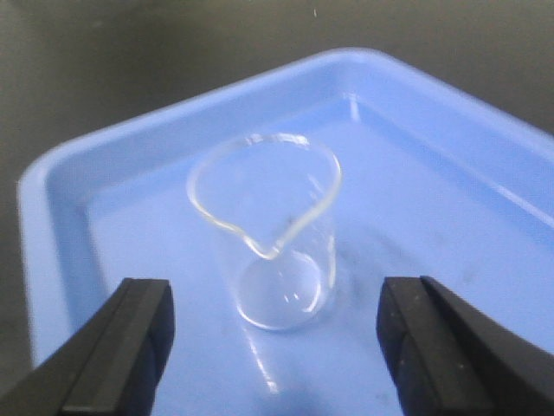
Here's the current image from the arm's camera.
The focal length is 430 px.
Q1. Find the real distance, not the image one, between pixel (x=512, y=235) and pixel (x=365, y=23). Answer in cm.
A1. Best guess: 32.0 centimetres.

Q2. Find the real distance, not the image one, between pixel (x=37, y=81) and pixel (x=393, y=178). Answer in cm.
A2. Best guess: 35.7 centimetres.

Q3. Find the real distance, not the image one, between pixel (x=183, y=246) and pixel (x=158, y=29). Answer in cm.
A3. Best guess: 34.9 centimetres.

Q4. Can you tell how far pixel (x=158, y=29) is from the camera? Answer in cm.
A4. Around 50.4 centimetres.

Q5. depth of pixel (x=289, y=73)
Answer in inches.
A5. It's roughly 12.0 inches from the lens.

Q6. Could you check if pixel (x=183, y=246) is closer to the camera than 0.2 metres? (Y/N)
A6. N

